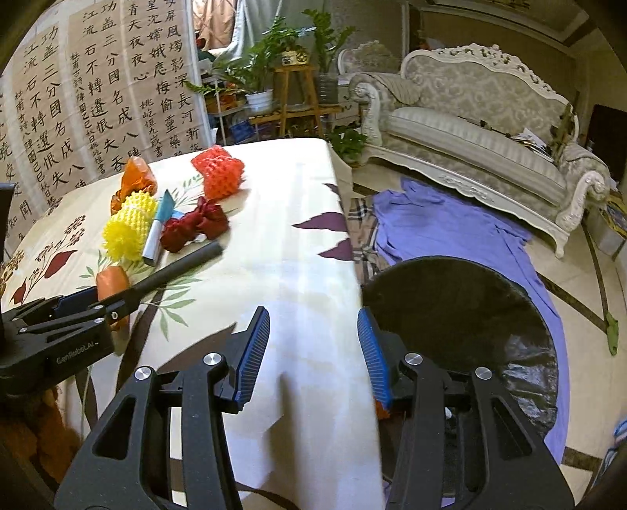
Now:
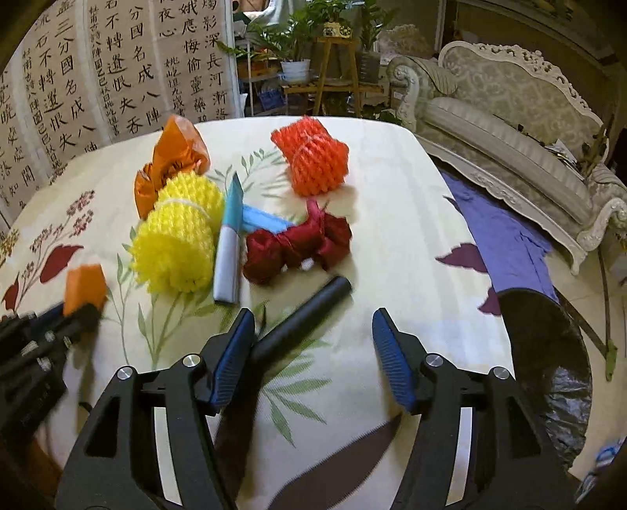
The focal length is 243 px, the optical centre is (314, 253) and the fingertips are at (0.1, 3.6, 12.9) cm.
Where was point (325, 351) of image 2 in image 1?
[197, 284]
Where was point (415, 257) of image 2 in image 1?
[277, 225]
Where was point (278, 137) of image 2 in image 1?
[194, 162]
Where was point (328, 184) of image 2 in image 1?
[226, 189]
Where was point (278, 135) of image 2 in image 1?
[194, 161]
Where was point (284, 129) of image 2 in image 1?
[197, 156]
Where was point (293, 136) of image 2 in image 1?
[202, 160]
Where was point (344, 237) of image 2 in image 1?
[218, 215]
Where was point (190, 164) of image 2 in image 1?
[143, 188]
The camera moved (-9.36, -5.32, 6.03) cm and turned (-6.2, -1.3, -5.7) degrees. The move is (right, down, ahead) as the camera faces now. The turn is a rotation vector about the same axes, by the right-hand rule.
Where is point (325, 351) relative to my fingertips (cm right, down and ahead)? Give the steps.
Same point in image 1: (197, 284)
Lens distortion: too large to triangulate
Depth by eye ≈ 11.5 cm
Right of the camera ≈ 0.6 cm
Down from the camera ≈ 4.9 cm
From the fingertips = (right, down, depth) - fingertips = (0.6, 4.9, 11.5) - (0.1, 3.6, 12.9) = (0.5, 1.3, -1.4) cm
Between the fingers? yes
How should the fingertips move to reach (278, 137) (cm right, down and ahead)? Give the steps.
Same point in image 1: (194, 162)
Lens distortion: too large to triangulate
Depth by eye ≈ 17.4 cm
Right of the camera ≈ -2.9 cm
Down from the camera ≈ -9.1 cm
From the fingertips = (right, down, depth) - fingertips = (-2.9, -9.1, 17.4) - (0.1, 3.6, 12.9) = (-3.0, -12.7, 4.5) cm
Between the fingers? no
